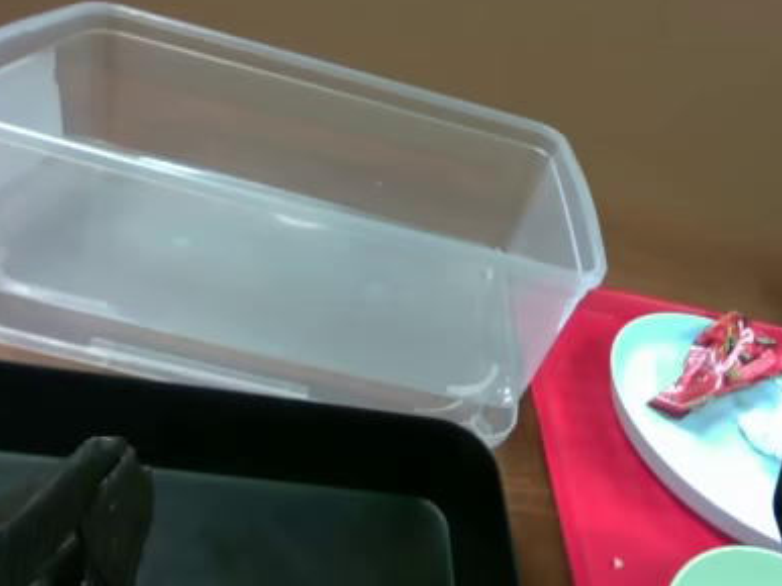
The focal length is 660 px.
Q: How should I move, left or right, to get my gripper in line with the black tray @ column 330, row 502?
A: Left.
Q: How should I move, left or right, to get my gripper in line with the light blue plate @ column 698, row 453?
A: Right.
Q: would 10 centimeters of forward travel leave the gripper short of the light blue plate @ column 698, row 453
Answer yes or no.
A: Yes.
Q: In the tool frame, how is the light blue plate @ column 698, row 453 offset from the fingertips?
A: Right: 13.2 centimeters, down: 19.7 centimeters, forward: 20.6 centimeters.
